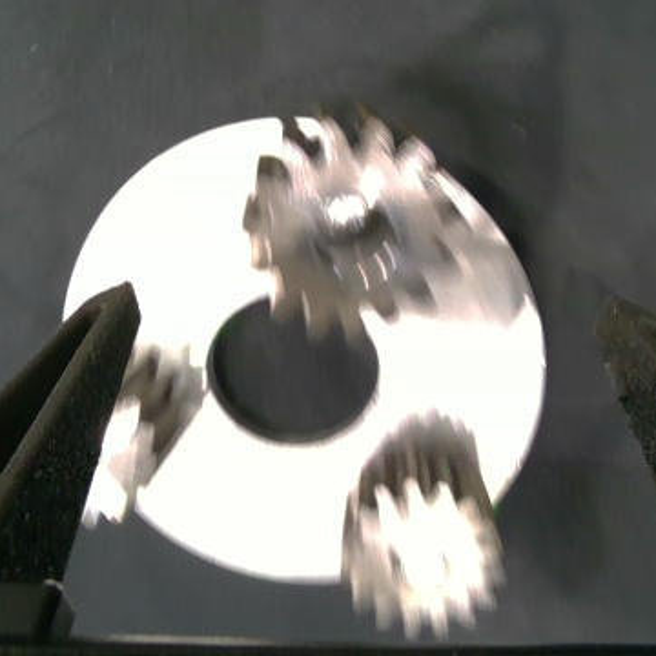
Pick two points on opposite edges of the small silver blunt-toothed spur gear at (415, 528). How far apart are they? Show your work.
Physical size ≈ 4.0 cm
Opposite edges: (346, 542), (492, 513)
Size in pixels = √((492 - 346)² + (542 - 513)²) = 149 px
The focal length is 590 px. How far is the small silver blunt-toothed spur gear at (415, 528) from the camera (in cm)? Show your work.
Depth = focal length · physical size / size in pixels = 590 · 4.0 / 149 = 15.8 cm
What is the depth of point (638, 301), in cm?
15.9
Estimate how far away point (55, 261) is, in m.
0.172
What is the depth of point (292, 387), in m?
0.175
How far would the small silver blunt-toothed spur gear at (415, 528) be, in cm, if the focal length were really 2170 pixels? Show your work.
Depth = focal length · physical size / size in pixels = 2170 · 4.0 / 149 = 58.3 cm
